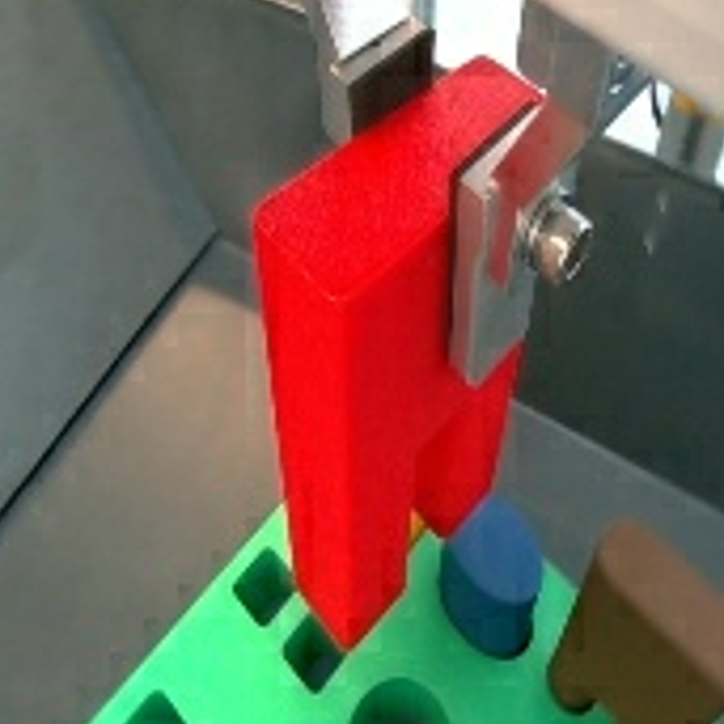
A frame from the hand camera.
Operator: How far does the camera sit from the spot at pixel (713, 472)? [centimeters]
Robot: 40.7
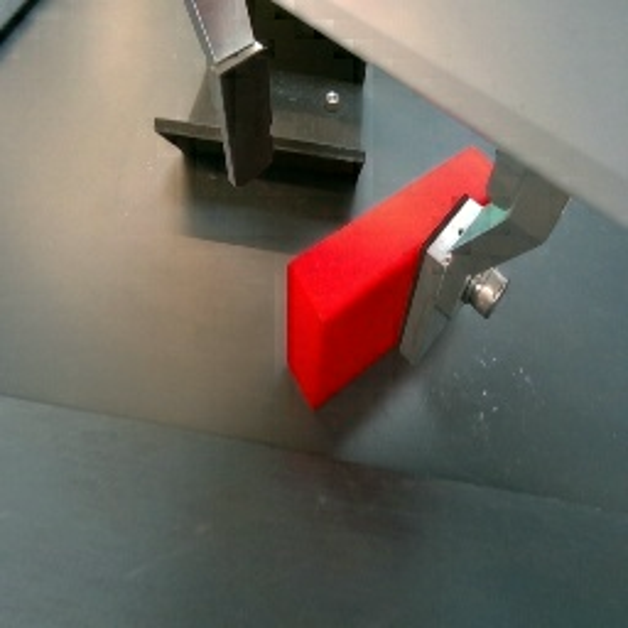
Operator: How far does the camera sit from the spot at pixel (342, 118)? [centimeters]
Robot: 26.9
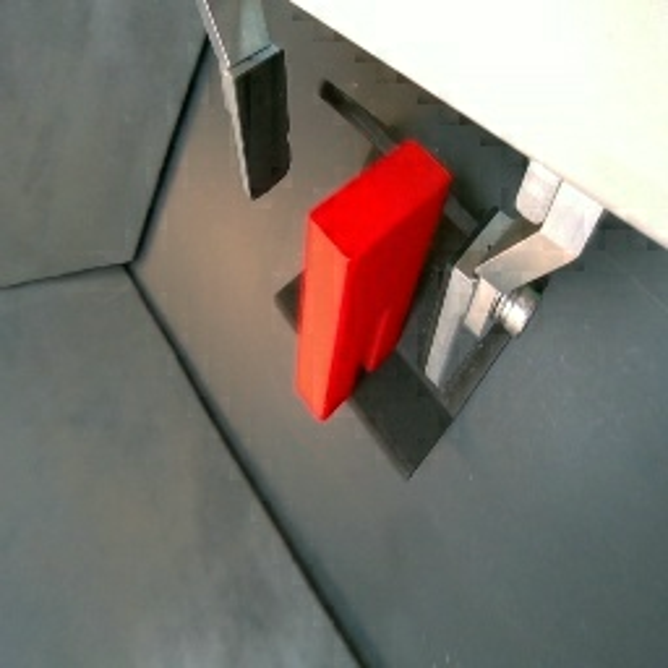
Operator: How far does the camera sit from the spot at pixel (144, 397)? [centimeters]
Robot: 35.5
